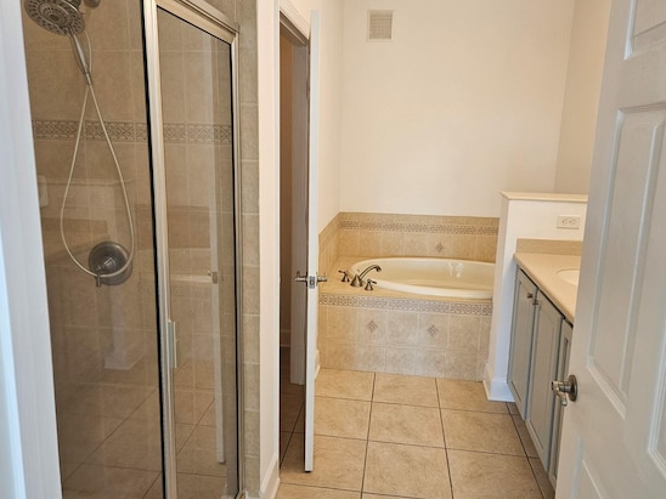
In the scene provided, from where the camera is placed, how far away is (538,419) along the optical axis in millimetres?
2220

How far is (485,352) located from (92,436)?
2.37 m

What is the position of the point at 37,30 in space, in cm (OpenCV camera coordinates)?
(-82, -61, 134)

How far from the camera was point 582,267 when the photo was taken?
1.16 meters

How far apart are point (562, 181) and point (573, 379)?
9.64ft

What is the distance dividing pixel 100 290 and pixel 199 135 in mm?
689

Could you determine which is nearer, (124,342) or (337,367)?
(124,342)

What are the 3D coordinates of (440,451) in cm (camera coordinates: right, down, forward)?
(56, 104, 248)

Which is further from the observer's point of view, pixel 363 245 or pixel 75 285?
pixel 363 245

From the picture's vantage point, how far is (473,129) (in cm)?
394

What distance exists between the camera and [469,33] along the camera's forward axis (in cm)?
378

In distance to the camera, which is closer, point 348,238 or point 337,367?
point 337,367

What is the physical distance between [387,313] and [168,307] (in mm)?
2010

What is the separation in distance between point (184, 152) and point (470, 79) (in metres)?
3.00

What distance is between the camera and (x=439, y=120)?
3.96 m

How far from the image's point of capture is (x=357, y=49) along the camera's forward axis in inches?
154

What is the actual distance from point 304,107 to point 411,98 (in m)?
1.52

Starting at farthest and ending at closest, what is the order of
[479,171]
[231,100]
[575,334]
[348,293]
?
[479,171] > [348,293] > [231,100] > [575,334]

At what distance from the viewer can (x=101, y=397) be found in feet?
6.05

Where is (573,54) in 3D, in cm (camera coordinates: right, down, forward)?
(185, -151, 361)

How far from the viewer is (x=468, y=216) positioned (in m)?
4.07

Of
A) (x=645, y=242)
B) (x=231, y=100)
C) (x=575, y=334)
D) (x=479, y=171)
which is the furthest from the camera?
(x=479, y=171)

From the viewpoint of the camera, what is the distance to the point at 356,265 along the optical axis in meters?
3.86
